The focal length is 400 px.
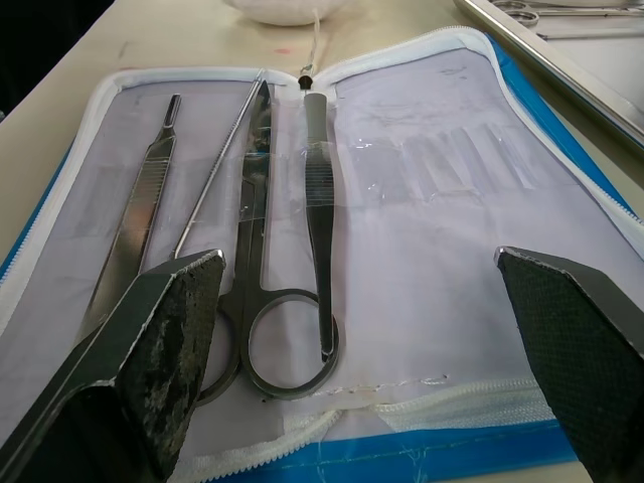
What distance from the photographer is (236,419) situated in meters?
0.083

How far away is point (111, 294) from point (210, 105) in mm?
87

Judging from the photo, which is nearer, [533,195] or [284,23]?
[533,195]

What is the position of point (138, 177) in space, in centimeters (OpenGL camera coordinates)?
(-6.2, 2.1, -13.2)

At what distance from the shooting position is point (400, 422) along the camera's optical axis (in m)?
0.081

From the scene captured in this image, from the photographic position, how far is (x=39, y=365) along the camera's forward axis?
0.288ft

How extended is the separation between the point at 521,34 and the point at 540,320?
16.5 cm

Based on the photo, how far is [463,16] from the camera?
0.235 m

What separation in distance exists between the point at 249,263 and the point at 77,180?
2.87 inches

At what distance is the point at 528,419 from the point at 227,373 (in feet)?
0.212

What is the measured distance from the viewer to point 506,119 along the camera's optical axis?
0.143m

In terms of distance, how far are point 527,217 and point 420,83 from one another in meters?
0.079

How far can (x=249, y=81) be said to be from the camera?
169 millimetres

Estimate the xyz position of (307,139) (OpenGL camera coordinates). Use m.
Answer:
(-0.005, 0.036, -0.142)

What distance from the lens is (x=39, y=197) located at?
12.8 centimetres

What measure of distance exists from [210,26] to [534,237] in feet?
0.713

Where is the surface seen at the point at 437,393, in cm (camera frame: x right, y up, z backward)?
(2.4, -3.3, -8.3)

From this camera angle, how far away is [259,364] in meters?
0.090

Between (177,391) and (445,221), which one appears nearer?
(177,391)

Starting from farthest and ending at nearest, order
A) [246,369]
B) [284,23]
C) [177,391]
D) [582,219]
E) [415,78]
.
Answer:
[284,23]
[415,78]
[582,219]
[246,369]
[177,391]

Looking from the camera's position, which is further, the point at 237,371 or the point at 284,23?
the point at 284,23

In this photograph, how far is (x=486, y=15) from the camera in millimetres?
211

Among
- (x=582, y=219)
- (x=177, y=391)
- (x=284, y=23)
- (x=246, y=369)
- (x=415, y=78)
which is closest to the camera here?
(x=177, y=391)
